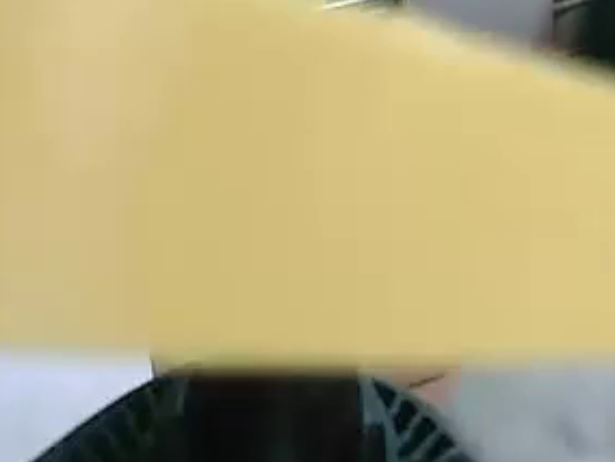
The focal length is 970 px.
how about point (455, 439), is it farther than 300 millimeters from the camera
Nope.
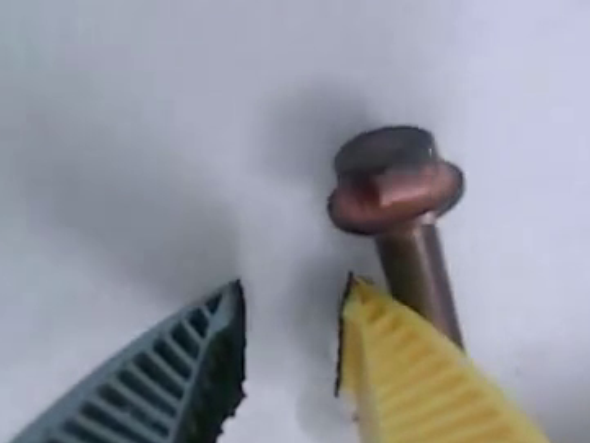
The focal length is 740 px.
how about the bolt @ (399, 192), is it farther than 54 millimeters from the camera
Yep.
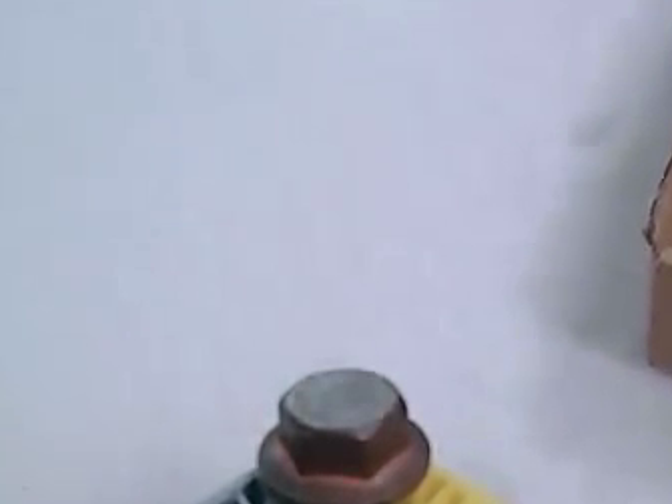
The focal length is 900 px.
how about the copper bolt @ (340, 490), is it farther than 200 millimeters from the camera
Nope.
